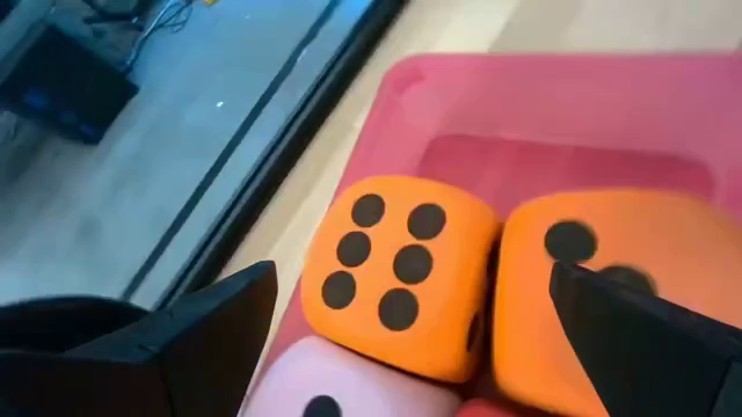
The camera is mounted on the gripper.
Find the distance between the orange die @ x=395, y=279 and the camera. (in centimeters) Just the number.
17.3

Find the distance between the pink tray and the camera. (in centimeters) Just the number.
26.0

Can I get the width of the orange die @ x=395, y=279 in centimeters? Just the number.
9.1

